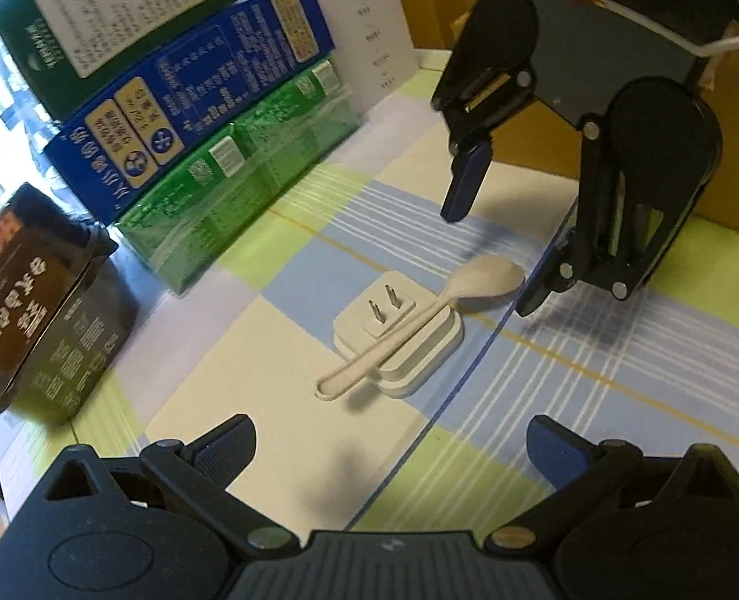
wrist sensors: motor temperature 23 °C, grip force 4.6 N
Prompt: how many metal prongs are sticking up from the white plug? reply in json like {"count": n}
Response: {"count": 2}

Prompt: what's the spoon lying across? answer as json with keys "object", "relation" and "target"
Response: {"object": "spoon", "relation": "on", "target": "white plug adapter"}

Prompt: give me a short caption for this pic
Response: spoon and plug on a checked tablecloth

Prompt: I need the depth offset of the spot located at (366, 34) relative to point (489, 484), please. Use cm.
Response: 21.1 centimeters

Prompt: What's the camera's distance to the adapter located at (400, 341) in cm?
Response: 22.0 centimeters

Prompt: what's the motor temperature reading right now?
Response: 23 °C

